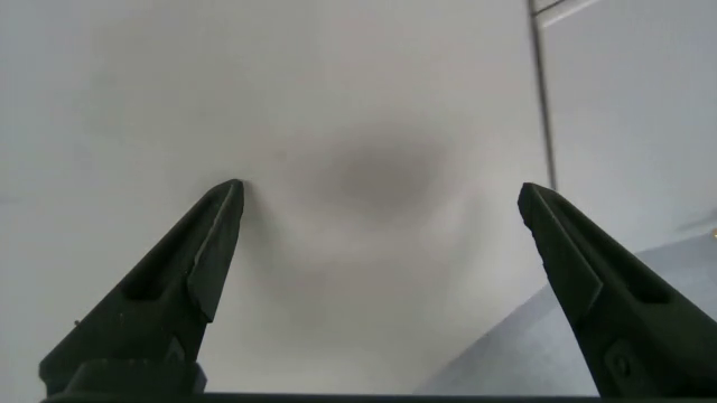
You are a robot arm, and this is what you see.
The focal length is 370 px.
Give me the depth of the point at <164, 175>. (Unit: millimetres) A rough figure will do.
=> 167 millimeters
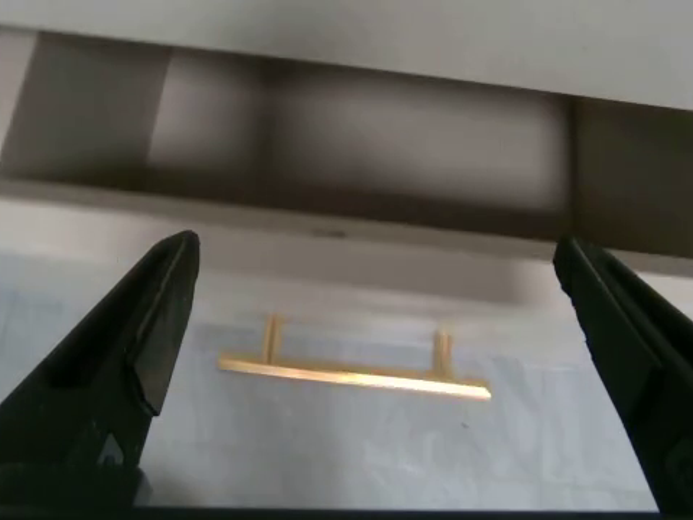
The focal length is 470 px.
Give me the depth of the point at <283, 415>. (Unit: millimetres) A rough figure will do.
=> 655 millimeters
